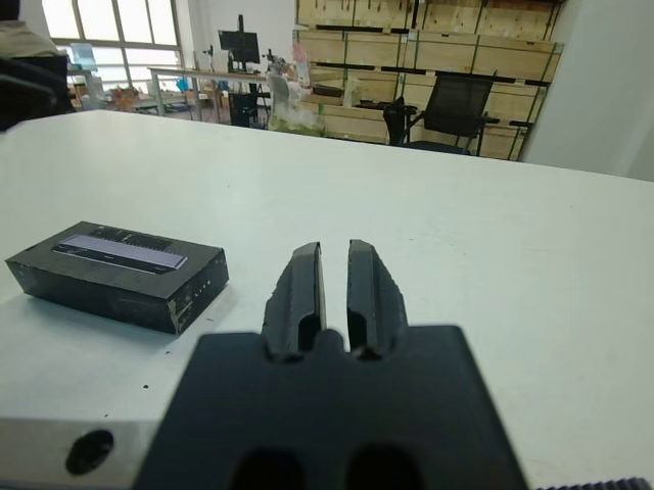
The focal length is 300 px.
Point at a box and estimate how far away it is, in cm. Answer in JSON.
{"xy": [137, 278], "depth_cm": 17.0}
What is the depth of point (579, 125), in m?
2.161
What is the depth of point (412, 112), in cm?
238.6
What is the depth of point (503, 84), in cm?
242.6
